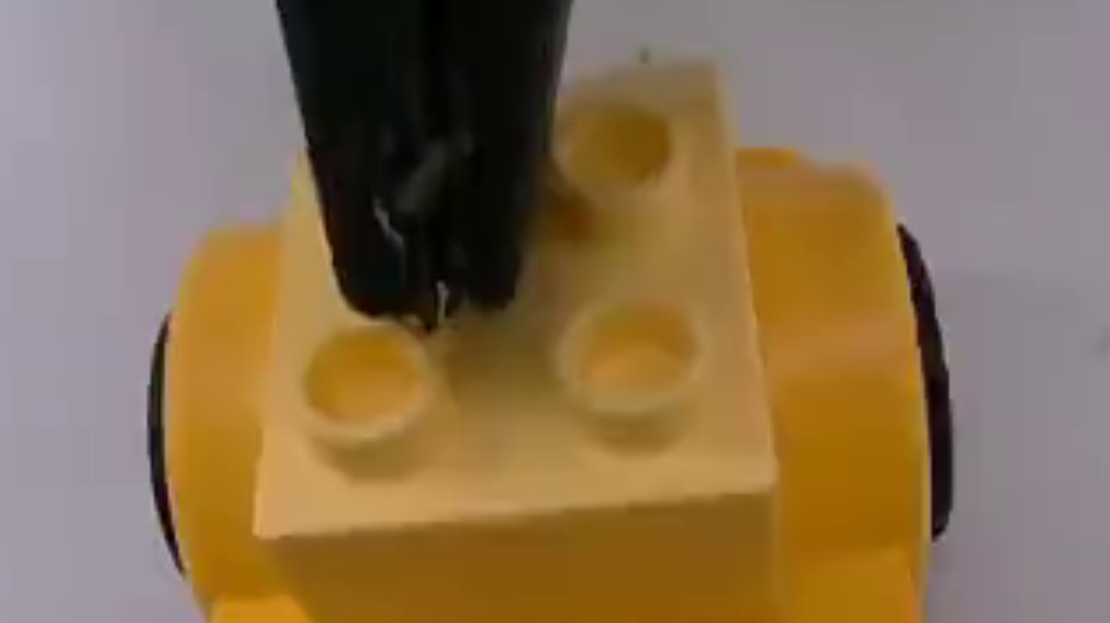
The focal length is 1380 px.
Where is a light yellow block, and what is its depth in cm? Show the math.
Pixel: (456, 481)
Edge pixels: (269, 387), (757, 340)
Apparent span = sqrt((757 - 269)^2 + (387 - 340)^2) = 490 px
Real span ≈ 3.0 cm
Distance = focal length * real span / apparent span = 1380 * 3.0 / 490 = 8.4 cm
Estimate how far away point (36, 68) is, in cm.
17.4
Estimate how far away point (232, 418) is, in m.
0.10
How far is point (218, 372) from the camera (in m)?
0.10
